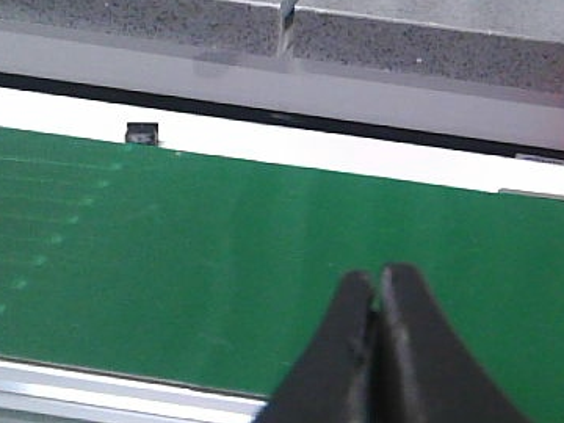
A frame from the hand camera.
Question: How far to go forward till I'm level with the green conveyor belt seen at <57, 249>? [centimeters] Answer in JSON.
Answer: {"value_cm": 17.1}

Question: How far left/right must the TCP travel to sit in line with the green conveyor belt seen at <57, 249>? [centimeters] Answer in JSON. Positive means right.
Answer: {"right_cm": -13.0}

